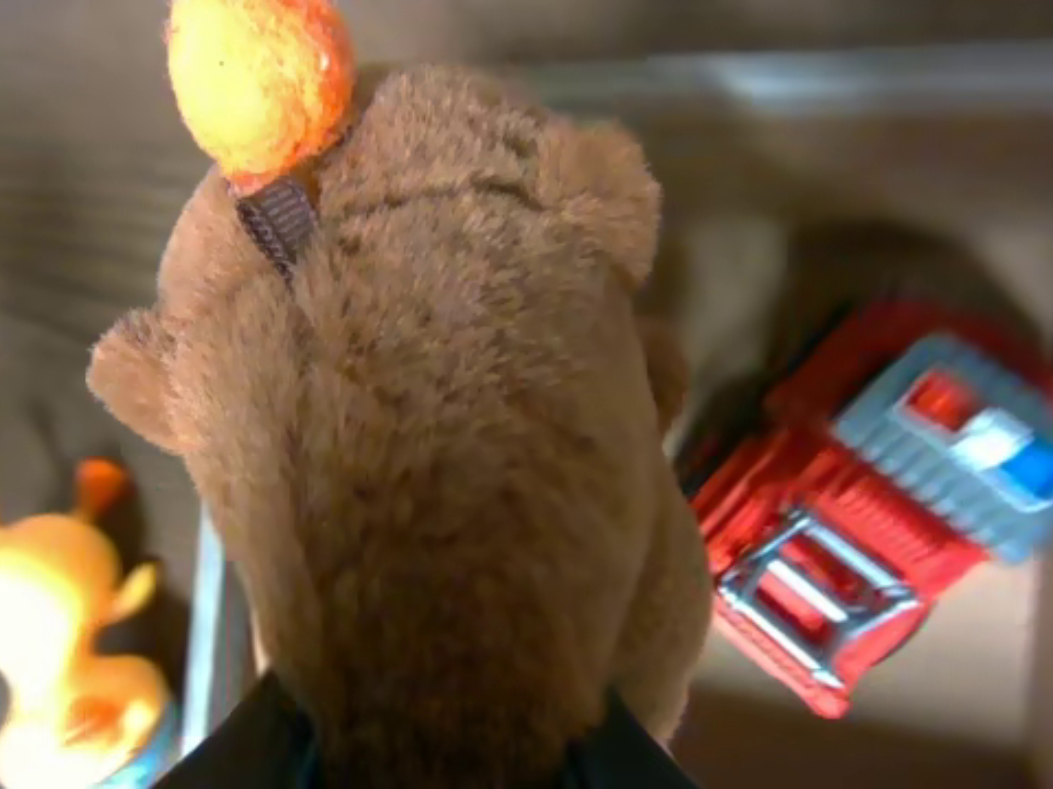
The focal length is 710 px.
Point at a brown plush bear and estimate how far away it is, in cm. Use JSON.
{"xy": [437, 441], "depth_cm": 7.2}
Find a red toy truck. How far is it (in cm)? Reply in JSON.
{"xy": [885, 516], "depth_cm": 13.5}
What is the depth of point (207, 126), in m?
0.084
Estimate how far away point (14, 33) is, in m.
0.293
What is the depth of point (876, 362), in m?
0.146
